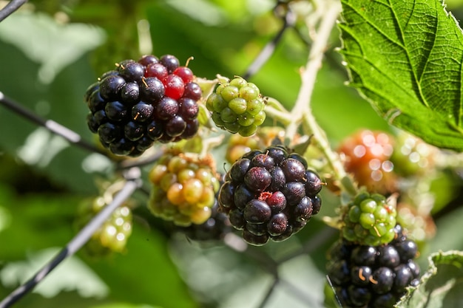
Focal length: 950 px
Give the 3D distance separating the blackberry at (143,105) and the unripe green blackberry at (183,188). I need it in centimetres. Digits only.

2.3

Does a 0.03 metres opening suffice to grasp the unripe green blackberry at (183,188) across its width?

yes

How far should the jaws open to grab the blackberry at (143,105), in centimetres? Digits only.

1.5

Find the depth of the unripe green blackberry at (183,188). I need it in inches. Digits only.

7.2

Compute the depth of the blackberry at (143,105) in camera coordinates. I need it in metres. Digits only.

0.168

